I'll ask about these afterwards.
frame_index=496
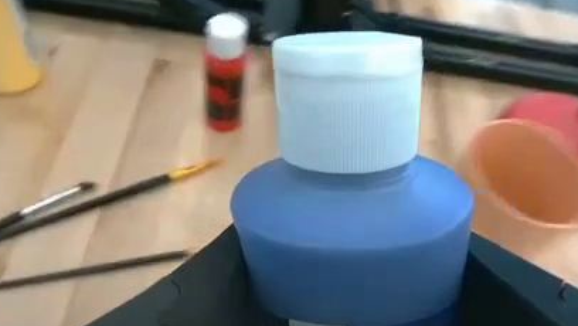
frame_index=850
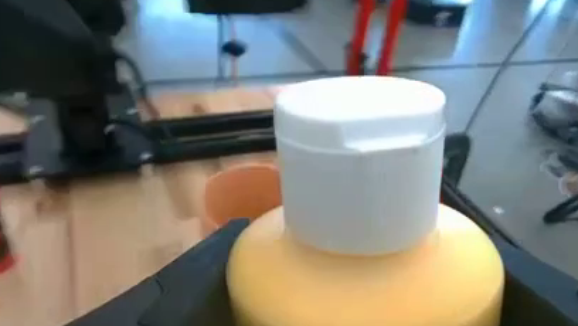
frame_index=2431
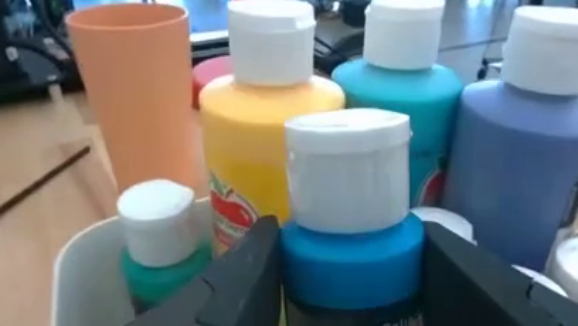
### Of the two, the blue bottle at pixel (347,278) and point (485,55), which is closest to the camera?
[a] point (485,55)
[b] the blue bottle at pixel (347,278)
[b] the blue bottle at pixel (347,278)

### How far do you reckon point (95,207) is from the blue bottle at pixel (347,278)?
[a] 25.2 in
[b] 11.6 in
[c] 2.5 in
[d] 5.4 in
[b] 11.6 in

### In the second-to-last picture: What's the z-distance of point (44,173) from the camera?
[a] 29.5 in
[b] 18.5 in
[b] 18.5 in

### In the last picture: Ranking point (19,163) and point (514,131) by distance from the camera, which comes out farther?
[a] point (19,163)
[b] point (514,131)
[a] point (19,163)

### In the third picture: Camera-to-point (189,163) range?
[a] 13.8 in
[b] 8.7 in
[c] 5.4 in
[a] 13.8 in

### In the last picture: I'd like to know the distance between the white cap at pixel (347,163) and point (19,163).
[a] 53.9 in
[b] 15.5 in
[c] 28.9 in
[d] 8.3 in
[b] 15.5 in

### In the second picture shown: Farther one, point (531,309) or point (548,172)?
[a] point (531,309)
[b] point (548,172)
[b] point (548,172)

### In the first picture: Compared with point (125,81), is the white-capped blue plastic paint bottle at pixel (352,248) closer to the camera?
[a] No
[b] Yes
[b] Yes

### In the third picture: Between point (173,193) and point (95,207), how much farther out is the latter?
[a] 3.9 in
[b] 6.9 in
[b] 6.9 in

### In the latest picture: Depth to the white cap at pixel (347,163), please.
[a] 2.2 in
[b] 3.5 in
[b] 3.5 in

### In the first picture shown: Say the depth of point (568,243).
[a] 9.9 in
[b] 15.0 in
[b] 15.0 in

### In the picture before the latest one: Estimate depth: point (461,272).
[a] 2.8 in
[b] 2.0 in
[a] 2.8 in

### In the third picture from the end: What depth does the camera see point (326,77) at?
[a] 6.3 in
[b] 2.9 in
[b] 2.9 in

